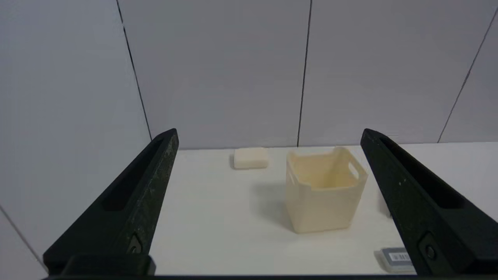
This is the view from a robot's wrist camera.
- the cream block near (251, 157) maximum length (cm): 9
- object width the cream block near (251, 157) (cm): 6
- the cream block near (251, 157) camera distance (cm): 61
